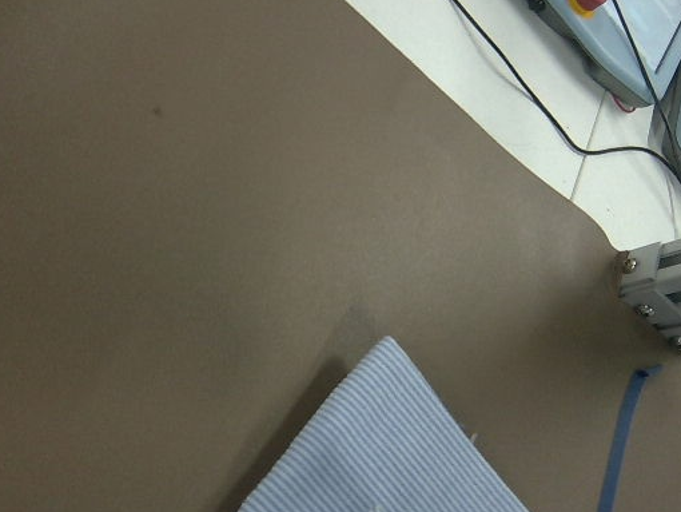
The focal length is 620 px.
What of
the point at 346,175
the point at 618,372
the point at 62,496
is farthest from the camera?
the point at 618,372

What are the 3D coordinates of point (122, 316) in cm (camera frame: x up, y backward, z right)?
(-2.1, -21.9, -7.7)

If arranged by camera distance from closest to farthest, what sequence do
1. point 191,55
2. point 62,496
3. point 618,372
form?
point 62,496 < point 191,55 < point 618,372

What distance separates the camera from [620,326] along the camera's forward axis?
35.2 cm

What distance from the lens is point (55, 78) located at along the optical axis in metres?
0.230

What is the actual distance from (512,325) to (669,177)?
406mm

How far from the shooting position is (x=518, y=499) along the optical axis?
28.3 centimetres

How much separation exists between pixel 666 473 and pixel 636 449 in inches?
1.05

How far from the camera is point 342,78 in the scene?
300 mm

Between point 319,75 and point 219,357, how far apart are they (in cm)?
14.2

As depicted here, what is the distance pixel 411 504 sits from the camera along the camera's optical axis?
0.790ft

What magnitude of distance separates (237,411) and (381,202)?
0.117m

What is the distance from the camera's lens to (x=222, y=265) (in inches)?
9.57

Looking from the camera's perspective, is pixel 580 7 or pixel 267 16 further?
pixel 580 7

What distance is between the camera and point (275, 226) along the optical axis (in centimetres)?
25.9

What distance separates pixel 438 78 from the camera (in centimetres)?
49.0

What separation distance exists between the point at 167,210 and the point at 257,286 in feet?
0.148

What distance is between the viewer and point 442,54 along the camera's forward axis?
499mm

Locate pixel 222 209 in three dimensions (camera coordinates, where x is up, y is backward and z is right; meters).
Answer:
(0.019, -0.249, -0.047)

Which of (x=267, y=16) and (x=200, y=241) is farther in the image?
(x=267, y=16)

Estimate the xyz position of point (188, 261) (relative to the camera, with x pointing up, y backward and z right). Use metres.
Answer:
(-0.002, -0.237, -0.057)

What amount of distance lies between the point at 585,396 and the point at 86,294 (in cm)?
24.9

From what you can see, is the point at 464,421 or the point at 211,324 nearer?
the point at 211,324
